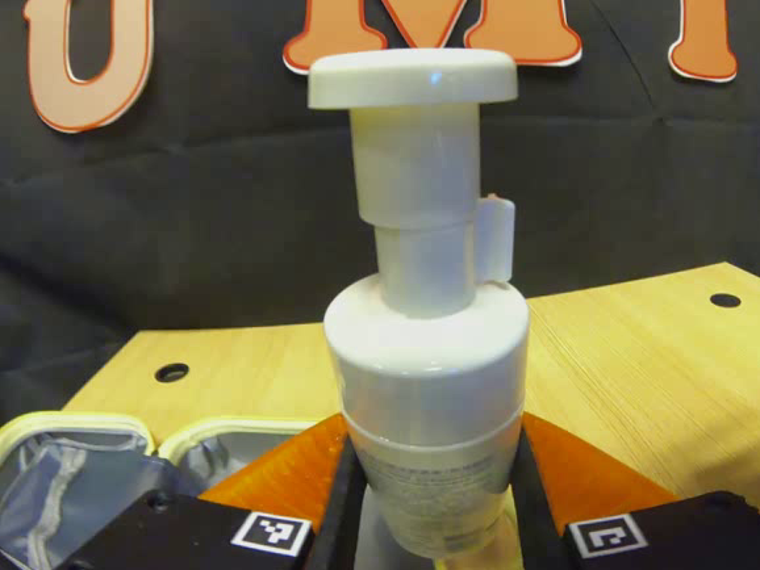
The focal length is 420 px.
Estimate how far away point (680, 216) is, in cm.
61.3
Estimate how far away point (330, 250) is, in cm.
55.5
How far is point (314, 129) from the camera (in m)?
0.482
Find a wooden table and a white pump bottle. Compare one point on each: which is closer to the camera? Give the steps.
Wooden table: at (639, 374), depth ≈ 42.4 cm
White pump bottle: at (421, 338), depth ≈ 8.7 cm
Depths: 8.7 < 42.4
Closer to the camera: white pump bottle
